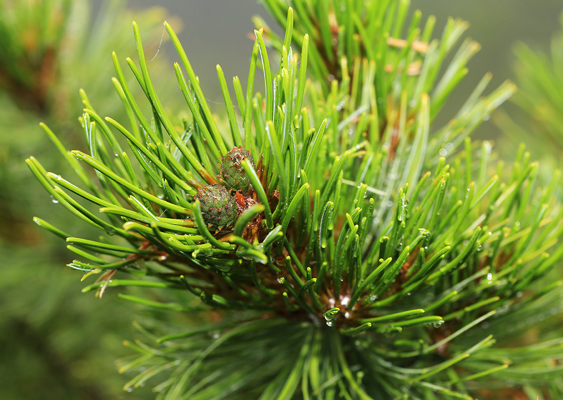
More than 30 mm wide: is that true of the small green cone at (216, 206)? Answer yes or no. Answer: No
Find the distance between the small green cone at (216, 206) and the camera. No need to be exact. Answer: Close to 18 cm.
